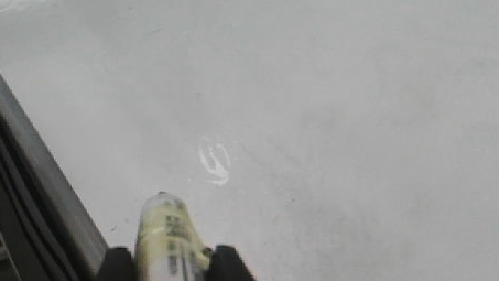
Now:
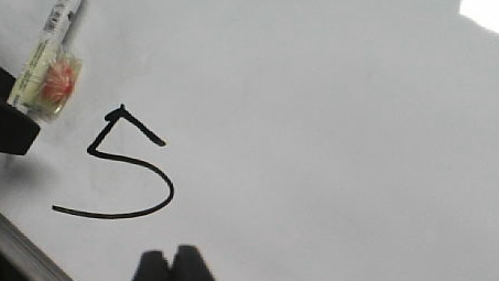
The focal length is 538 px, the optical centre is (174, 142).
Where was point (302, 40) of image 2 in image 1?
out of view
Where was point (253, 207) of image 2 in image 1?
out of view
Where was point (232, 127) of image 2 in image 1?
out of view
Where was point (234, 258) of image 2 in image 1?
out of view
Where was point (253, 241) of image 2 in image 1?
out of view
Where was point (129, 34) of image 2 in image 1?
[429, 215]
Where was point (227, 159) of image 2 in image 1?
out of view
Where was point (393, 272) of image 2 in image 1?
out of view
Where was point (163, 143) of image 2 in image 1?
out of view
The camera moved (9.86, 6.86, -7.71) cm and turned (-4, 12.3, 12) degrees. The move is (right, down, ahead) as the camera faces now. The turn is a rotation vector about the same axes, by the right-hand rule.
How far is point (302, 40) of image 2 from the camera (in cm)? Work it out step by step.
In image 1: out of view, so can't triangulate
Depth by eye ≈ 31.5 cm
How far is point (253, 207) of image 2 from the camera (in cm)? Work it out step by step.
In image 1: out of view, so can't triangulate
Depth by eye ≈ 31.2 cm
